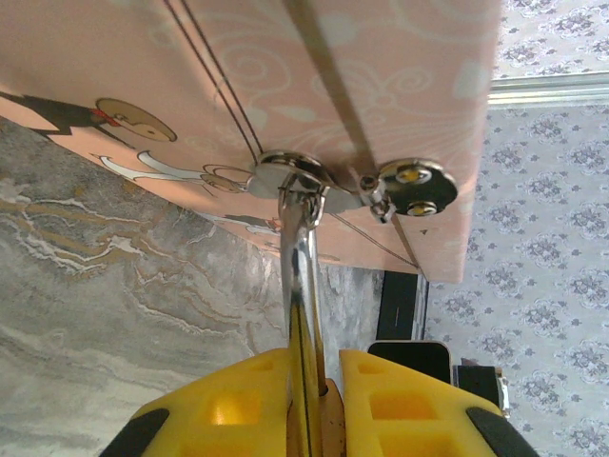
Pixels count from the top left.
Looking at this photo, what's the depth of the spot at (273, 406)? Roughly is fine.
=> ~0.06 meters
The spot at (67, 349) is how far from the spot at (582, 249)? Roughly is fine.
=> ~0.75 meters
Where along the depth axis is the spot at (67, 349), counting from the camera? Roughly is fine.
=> ~0.09 meters
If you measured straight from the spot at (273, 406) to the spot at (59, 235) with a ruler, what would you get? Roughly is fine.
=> ~0.06 meters
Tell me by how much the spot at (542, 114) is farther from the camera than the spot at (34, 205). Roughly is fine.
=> ~0.62 meters
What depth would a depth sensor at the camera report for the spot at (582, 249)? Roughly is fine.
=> ~0.62 meters
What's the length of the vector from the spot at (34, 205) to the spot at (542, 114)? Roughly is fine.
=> ~0.83 meters
